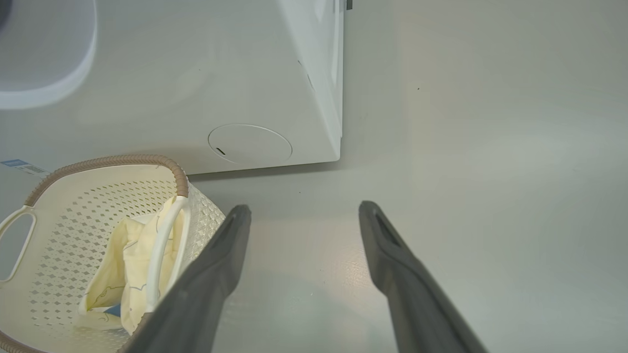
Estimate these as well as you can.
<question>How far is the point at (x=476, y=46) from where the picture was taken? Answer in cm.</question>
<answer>About 41.2 centimetres.</answer>
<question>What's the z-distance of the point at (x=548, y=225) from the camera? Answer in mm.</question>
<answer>About 284 millimetres.</answer>
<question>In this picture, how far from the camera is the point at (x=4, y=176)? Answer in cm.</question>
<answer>About 60.2 centimetres.</answer>
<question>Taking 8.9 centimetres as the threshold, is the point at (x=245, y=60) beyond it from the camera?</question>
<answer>Yes.</answer>
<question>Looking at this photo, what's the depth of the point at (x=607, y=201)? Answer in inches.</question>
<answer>About 10.9 inches.</answer>
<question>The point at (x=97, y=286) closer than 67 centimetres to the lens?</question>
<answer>Yes.</answer>
